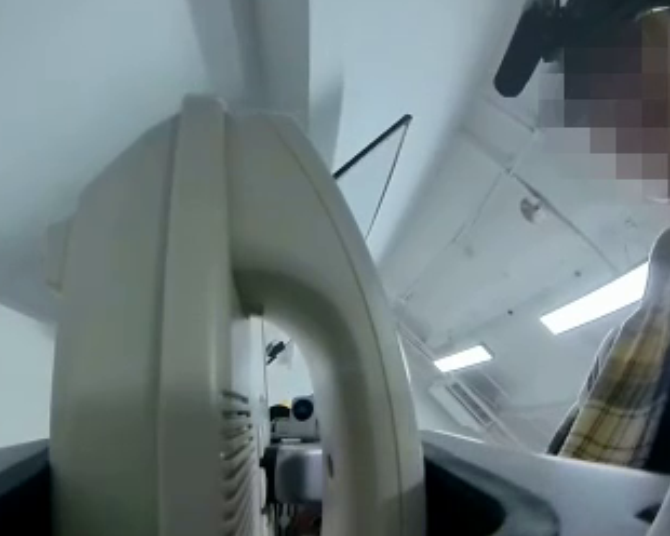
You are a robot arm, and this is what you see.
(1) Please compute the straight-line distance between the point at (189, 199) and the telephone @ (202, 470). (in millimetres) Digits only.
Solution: 57
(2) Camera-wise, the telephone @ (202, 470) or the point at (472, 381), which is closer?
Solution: telephone @ (202, 470)
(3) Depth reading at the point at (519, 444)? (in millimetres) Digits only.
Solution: 3737
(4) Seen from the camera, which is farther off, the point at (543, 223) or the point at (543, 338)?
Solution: point at (543, 338)
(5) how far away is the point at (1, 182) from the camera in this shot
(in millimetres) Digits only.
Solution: 355
